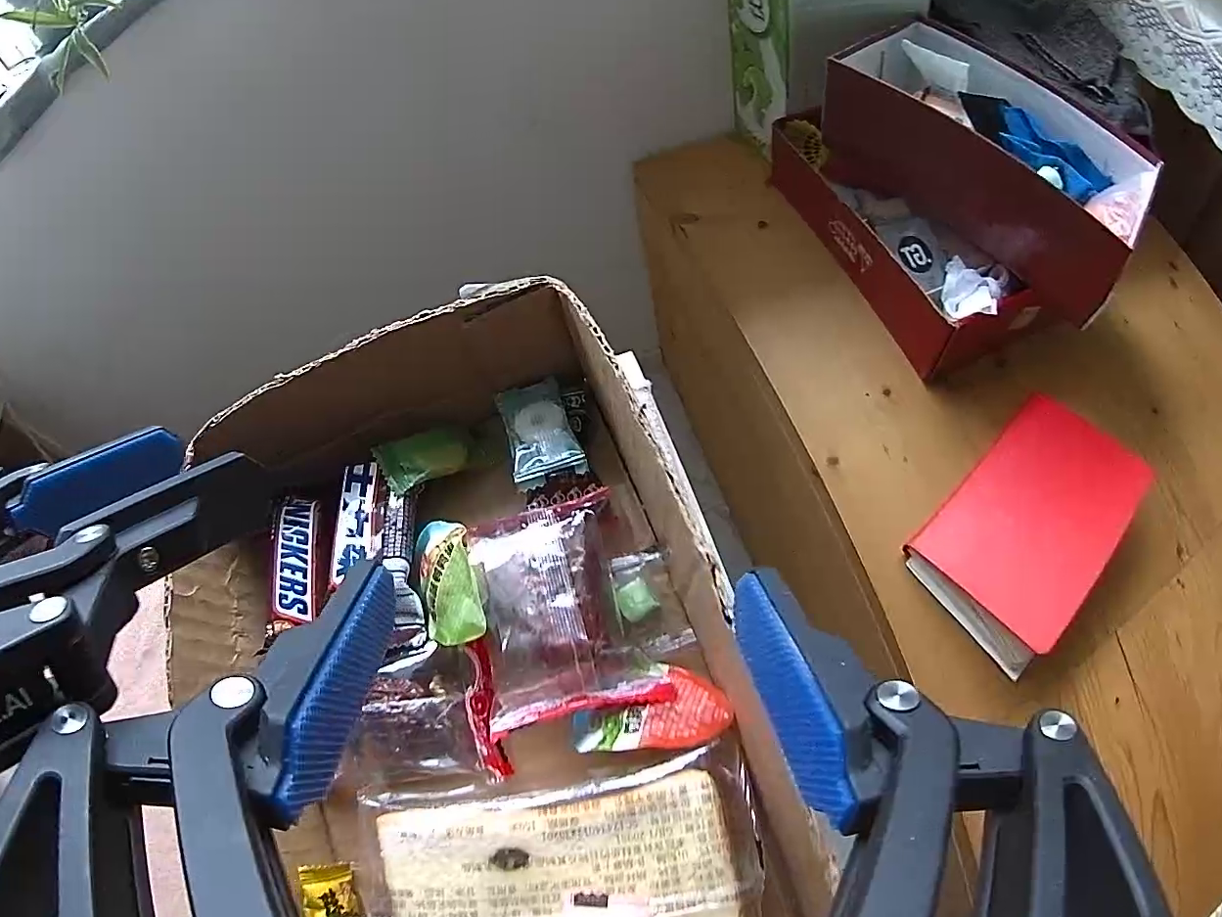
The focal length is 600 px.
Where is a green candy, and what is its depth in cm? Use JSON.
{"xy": [425, 456], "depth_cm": 22.5}
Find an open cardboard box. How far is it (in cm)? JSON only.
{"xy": [635, 427], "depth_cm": 17.1}
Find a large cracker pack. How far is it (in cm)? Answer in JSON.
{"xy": [566, 896], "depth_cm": 12.5}
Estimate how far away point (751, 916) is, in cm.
11.4
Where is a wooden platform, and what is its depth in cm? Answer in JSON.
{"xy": [850, 407], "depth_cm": 47.9}
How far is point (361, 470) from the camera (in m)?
0.223
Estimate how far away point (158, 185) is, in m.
0.501
